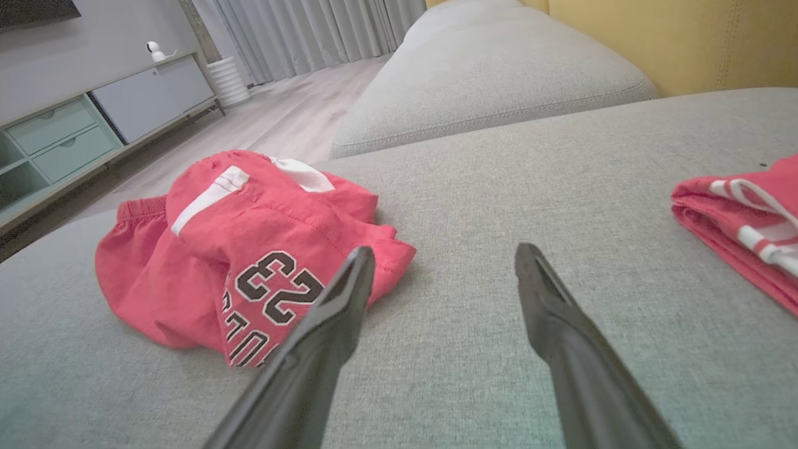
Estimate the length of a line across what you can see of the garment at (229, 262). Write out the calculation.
Physical size ≈ 18.1 cm
Edges: (124, 321), (365, 188)
Apparent size = sqrt((365 - 124)^2 + (321 - 188)^2) = 275 px
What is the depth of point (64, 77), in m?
1.880
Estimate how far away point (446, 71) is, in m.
0.663
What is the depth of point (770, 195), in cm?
15.0
